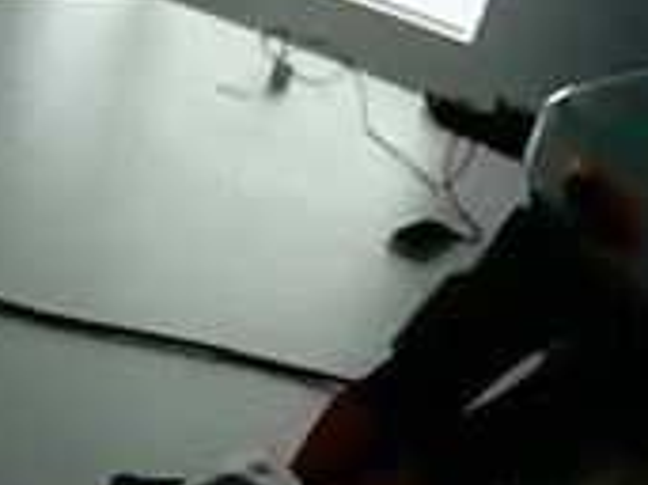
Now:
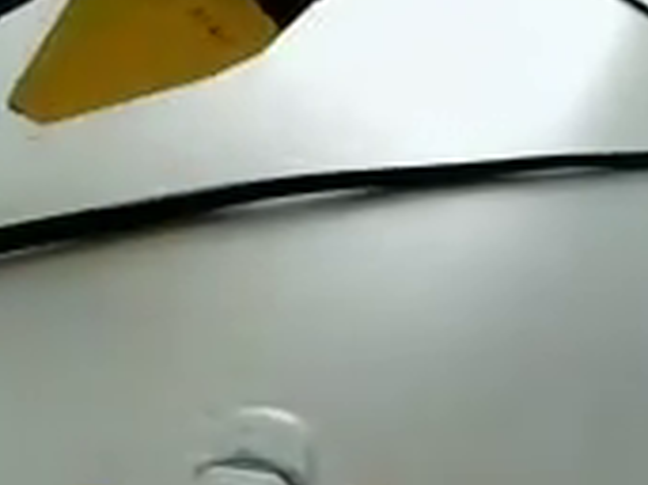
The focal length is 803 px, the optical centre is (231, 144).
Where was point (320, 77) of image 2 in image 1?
out of view
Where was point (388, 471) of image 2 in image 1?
out of view
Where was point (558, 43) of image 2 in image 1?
out of view
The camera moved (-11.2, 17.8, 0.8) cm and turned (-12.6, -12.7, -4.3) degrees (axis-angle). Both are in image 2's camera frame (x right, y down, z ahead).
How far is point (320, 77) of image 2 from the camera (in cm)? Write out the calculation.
Same point in image 1: out of view, so can't triangulate
Estimated depth ≈ 28.8 cm
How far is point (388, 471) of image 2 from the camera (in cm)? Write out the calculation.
Same point in image 1: out of view, so can't triangulate
Estimated depth ≈ 15.0 cm
